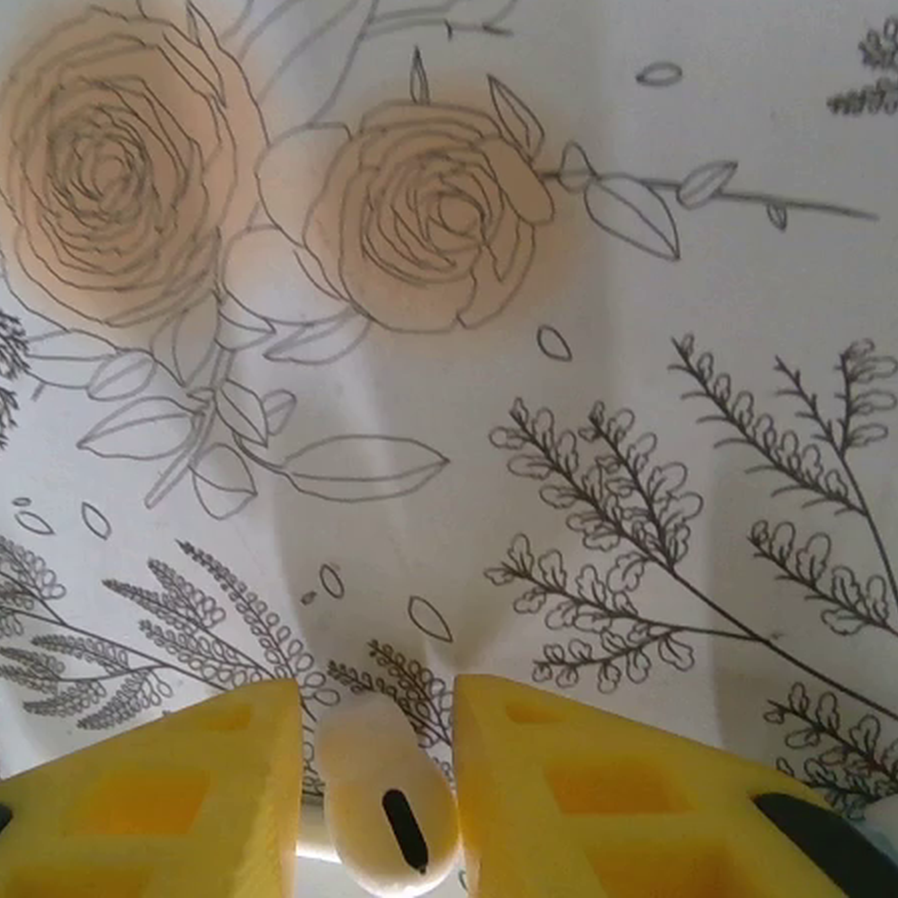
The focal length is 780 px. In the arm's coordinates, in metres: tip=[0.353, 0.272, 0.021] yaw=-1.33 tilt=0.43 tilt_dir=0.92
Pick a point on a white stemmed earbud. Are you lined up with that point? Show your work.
White stemmed earbud: at (391, 803)
Spot straight below the gripper: (385, 701)
Offset right in the picture ≈ 0.003 m
Offset up in the picture ≈ -0.008 m
Picture right, in the arm's axes = (cos(yaw), sin(yaw)) = (cos(-1.33), sin(-1.33)) = (0.238, -0.971)
Picture up, in the arm's axes = (-sin(yaw), cos(yaw)) = (0.971, 0.238)
Move = offset right · picture right + offset up · picture up = 0.003 · (0.238, -0.971) + (-0.008) · (0.971, 0.238) = (-0.007, -0.005) m
New position = tip + move = (0.353, 0.272) + (-0.007, -0.005) = (0.346, 0.267) m
Length of the move = √((-0.007)² + (-0.005)²) = 0.009 m
Lined up (within 0.02 m)? 0.009 < 0.02, so yes
